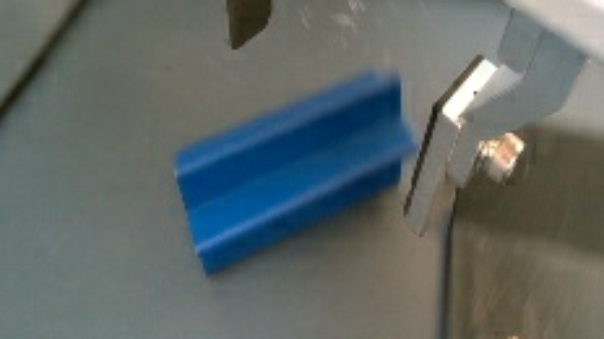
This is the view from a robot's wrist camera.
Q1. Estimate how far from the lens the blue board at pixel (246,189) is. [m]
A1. 0.170

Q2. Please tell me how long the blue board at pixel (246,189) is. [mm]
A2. 98

